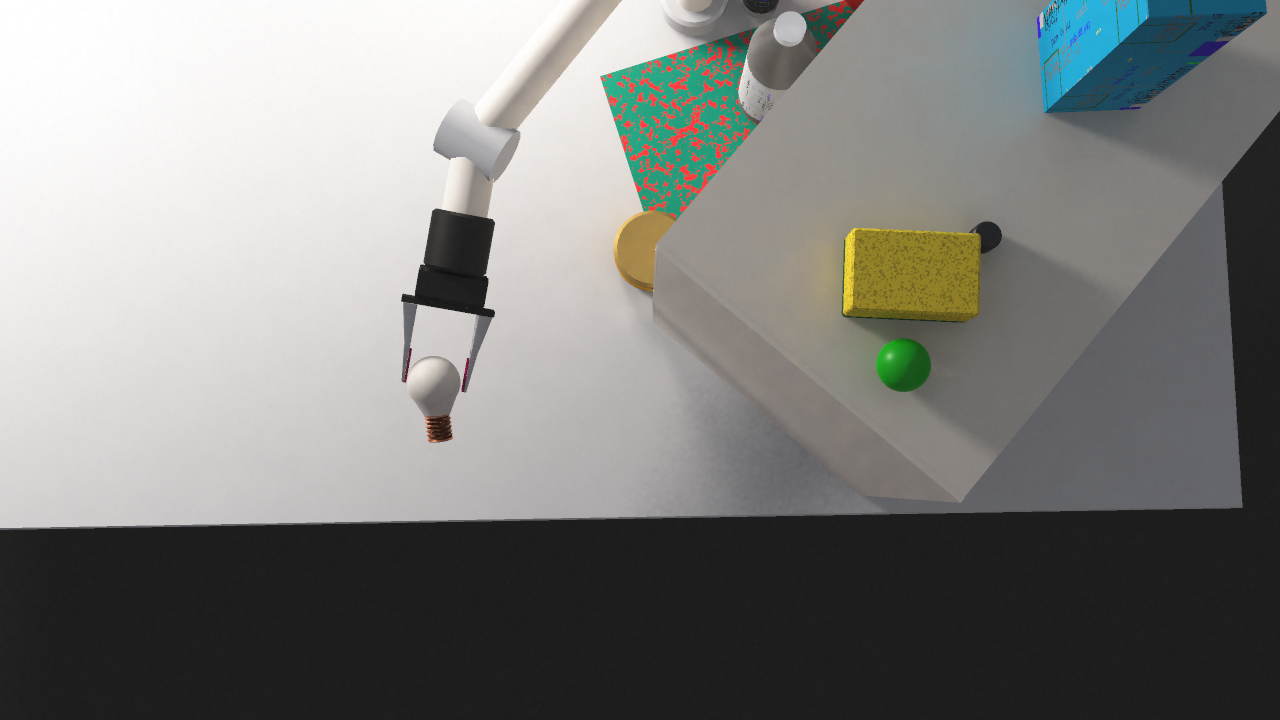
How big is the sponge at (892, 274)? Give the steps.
Physical size ≈ 9.9 cm
Edge pixels: (843, 272), (979, 278)
Size in pixels = √((979 − 843)² + (278 − 272)²) = 136 px
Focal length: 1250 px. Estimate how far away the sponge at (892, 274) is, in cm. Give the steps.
Distance from the camera = focal length × physical size ÷ size in pixels = 1250 × 9.9 ÷ 136 = 91.0 cm
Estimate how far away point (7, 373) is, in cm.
138.3
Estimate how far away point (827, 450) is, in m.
1.243
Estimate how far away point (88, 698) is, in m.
2.166
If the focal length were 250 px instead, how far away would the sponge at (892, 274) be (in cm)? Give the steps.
Distance from the camera = focal length × physical size ÷ size in pixels = 250 × 9.9 ÷ 136 = 18.2 cm
